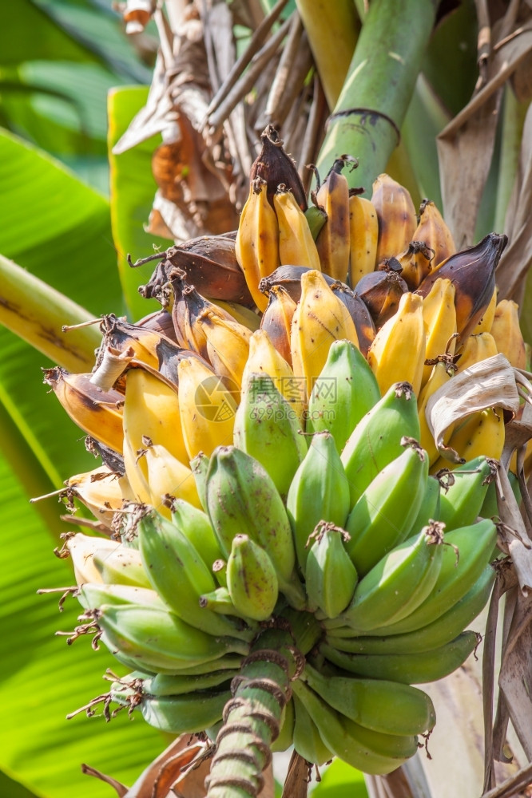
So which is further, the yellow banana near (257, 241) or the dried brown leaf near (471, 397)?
The yellow banana.
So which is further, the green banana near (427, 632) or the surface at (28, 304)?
The surface at (28, 304).
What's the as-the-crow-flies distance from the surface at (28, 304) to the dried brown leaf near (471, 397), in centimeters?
58 cm.
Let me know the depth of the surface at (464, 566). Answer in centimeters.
93 cm.
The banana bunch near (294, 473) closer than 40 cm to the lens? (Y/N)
N.
